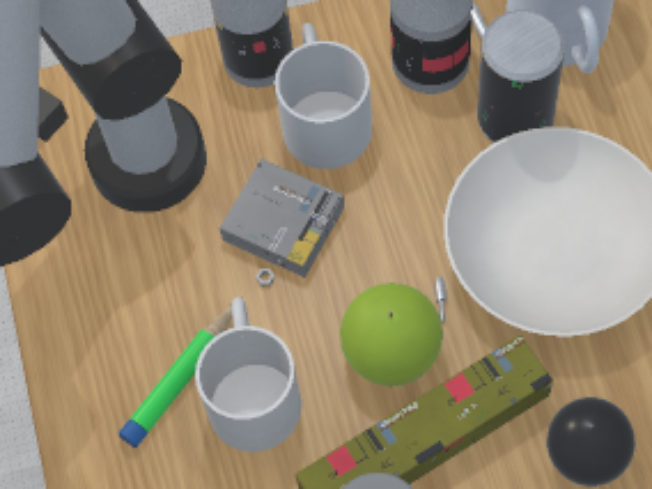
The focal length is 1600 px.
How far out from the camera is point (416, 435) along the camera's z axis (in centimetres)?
121.1

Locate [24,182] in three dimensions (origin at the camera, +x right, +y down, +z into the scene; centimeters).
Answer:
(-19.5, -4.0, 104.9)

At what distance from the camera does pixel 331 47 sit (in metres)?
1.312

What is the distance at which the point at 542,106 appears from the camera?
128.9cm

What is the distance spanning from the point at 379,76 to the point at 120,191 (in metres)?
0.247

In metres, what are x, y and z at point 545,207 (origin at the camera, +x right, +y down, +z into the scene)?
(0.182, -0.030, 1.322)

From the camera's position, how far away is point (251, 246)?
130.9 cm

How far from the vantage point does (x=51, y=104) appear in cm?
135.9

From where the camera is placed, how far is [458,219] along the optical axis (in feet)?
4.248

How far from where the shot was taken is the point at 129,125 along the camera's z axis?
1247mm

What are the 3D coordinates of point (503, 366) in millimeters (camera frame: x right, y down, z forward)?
(137, 94, 1230)

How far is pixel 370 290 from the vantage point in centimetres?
123.7

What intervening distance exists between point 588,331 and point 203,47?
431mm

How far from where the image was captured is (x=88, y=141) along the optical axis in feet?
4.386
